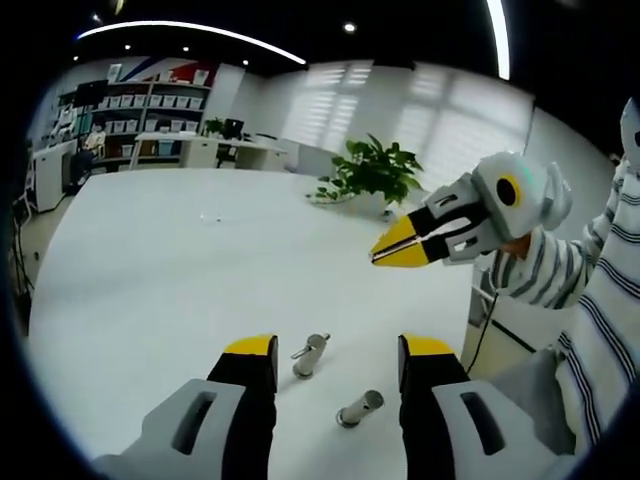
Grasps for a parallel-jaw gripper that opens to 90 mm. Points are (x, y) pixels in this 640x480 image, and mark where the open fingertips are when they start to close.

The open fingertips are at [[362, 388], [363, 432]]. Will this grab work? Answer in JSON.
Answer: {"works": true}

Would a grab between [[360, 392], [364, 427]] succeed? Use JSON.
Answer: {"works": true}

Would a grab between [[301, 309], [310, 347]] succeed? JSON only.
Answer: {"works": false, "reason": "finger_hits_object"}

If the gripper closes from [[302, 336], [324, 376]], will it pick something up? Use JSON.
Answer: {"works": true}

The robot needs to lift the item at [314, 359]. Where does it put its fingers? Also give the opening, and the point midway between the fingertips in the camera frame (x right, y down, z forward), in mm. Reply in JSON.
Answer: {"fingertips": [[298, 336], [311, 383]], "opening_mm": 61, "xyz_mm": [-31, 119, 198]}

